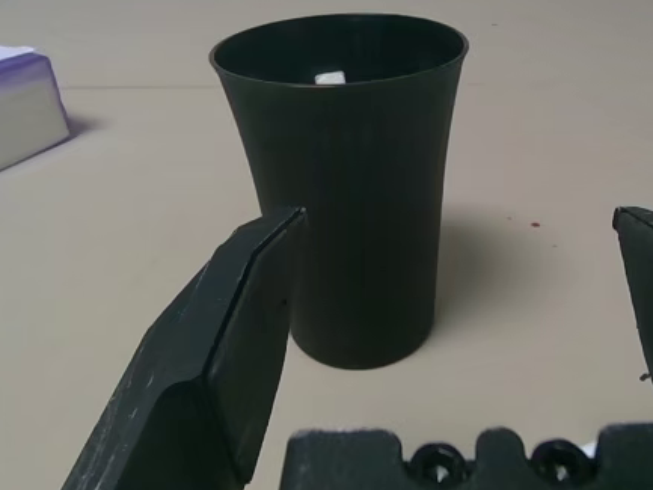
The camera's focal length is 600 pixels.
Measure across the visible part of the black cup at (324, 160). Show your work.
Real span: about 12.7 cm
Endpoints: (302, 347), (343, 15)
Span in the image = sqrt((343 - 302)^2 + (347 - 15)^2) = 335 px
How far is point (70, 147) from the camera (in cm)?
40.4
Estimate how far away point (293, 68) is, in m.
0.222
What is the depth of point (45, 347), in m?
0.234
